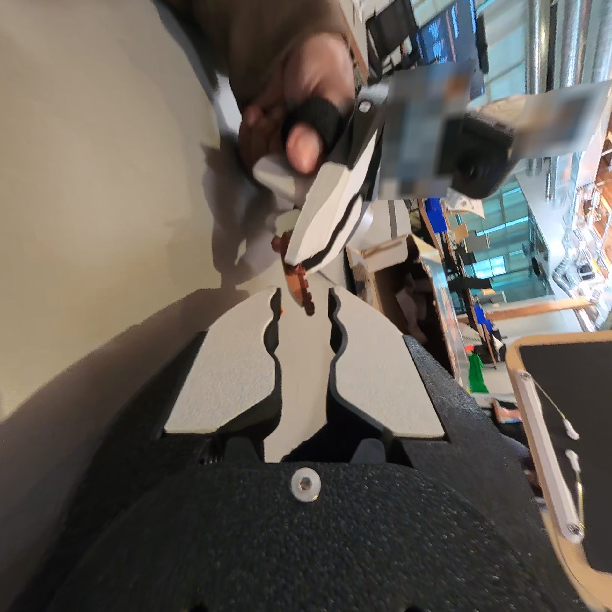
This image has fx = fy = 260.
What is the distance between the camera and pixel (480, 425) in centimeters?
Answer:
about 6.6 cm
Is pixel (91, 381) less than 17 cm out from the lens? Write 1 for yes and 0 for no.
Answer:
1
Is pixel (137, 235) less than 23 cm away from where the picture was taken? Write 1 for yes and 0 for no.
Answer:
1
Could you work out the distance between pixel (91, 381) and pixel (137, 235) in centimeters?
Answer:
about 7.6 cm
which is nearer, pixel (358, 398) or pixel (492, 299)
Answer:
pixel (358, 398)
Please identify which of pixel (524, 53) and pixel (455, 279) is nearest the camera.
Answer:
pixel (455, 279)
